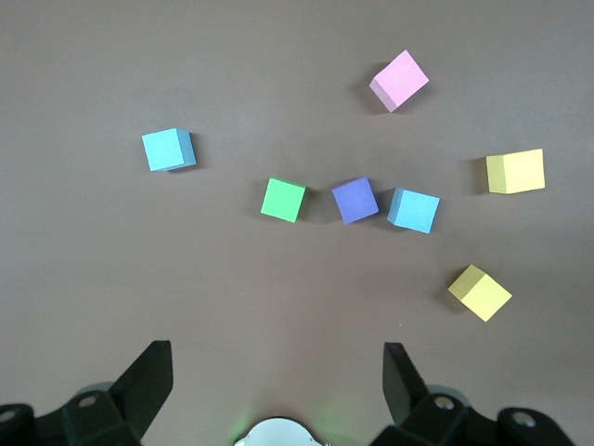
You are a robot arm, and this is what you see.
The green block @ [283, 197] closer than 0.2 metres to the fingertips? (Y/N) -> N
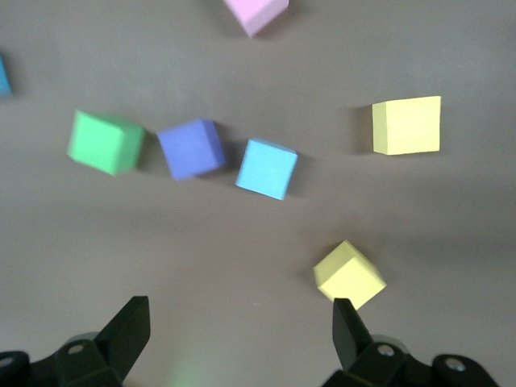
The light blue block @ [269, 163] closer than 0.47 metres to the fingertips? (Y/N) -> Y
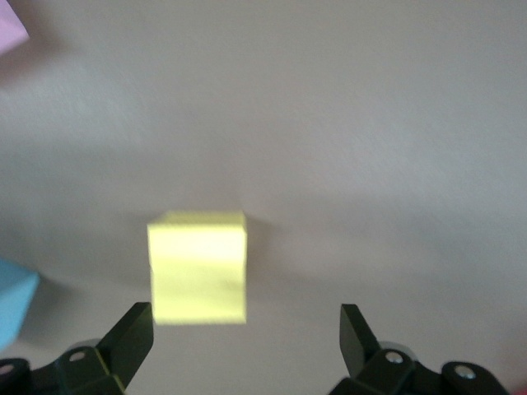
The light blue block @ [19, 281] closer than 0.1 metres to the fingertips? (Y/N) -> N
